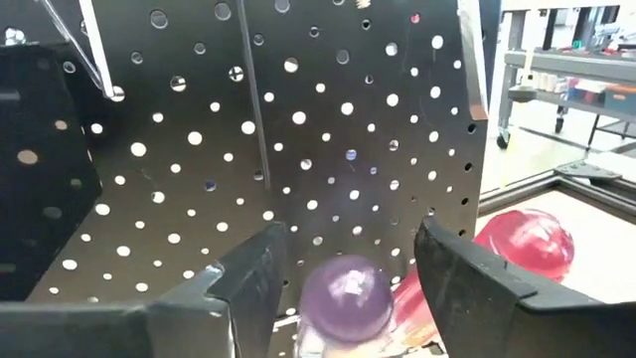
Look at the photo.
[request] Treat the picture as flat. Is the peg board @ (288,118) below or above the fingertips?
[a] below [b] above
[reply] [b]
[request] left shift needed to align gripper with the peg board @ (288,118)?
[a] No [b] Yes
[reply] [b]
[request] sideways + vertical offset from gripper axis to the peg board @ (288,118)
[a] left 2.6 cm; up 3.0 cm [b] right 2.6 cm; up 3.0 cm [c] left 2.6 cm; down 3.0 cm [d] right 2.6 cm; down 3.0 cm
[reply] [a]
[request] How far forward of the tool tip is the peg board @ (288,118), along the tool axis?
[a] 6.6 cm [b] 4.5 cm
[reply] [a]
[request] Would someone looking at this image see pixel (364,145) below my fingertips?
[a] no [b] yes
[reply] [a]
